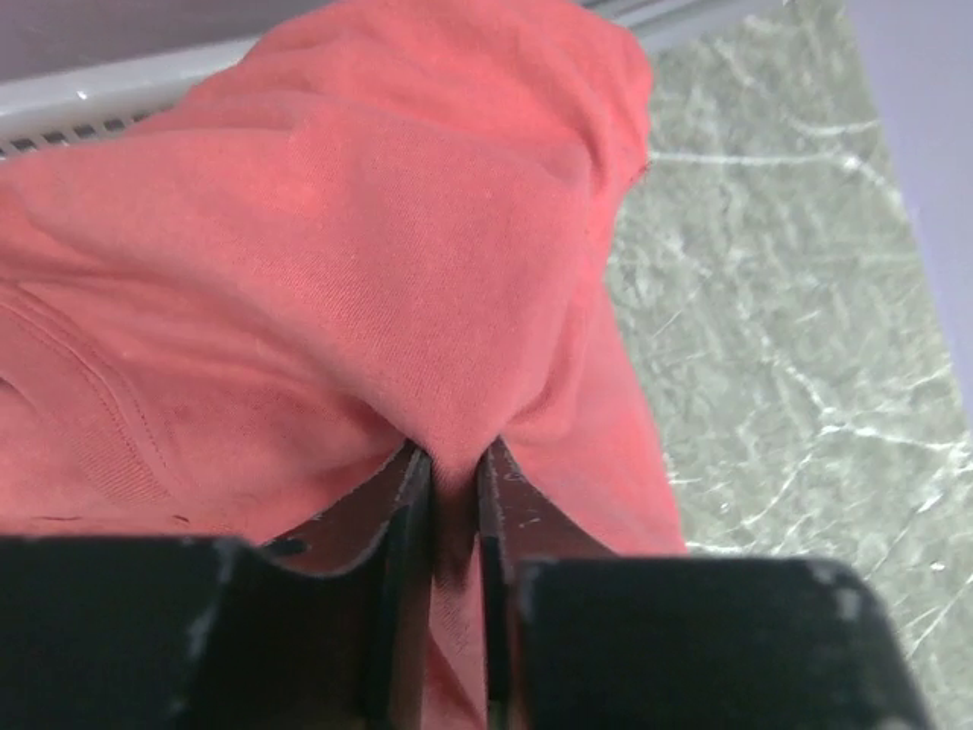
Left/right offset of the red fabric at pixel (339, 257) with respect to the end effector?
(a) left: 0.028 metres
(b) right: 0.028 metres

(a)

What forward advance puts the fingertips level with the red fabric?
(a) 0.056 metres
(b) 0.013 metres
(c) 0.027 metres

(c)

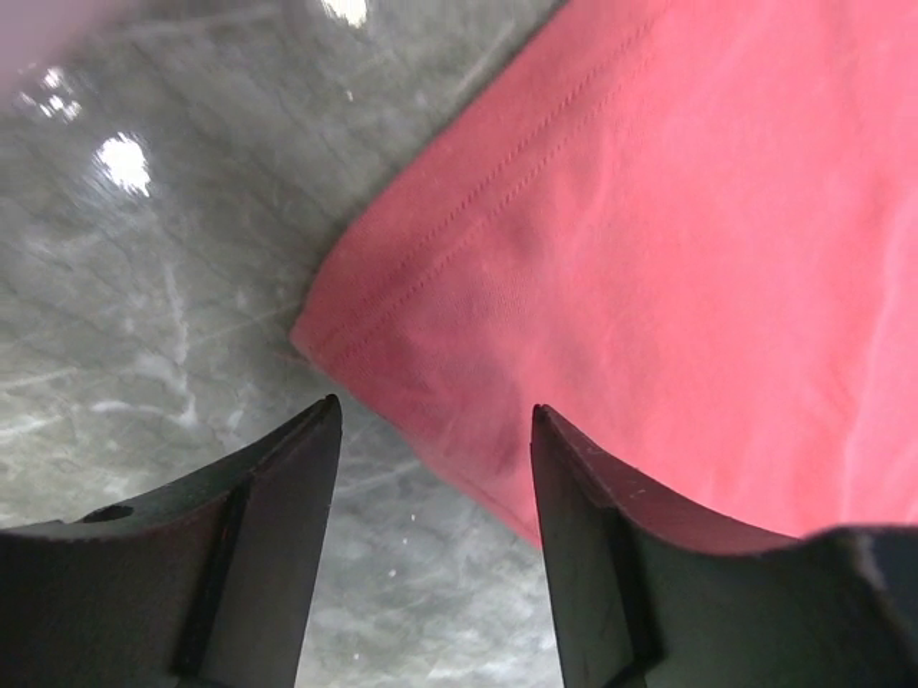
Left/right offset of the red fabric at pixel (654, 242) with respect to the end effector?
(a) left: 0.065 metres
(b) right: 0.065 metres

(b)

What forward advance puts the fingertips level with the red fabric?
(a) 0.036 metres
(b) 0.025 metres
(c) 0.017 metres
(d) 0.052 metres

(d)

